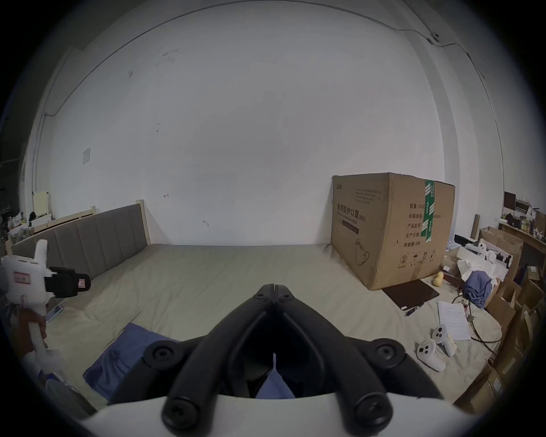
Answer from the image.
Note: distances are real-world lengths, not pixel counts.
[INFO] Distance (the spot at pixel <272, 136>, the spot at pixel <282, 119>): 5.7 in
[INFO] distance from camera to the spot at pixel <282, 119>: 38.8 in
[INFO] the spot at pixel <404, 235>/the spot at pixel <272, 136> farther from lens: the spot at pixel <272, 136>
